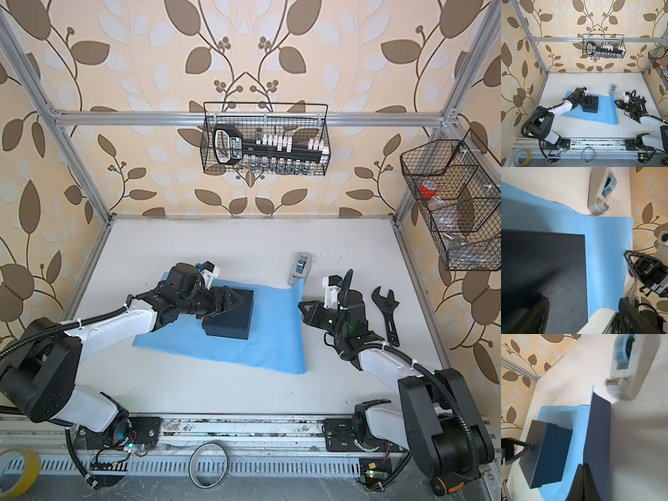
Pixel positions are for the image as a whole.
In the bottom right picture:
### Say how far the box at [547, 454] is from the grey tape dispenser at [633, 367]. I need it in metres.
0.231m

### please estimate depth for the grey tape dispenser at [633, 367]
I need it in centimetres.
14.6cm

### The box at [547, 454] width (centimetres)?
10.6cm

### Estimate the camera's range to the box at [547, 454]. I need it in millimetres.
213mm

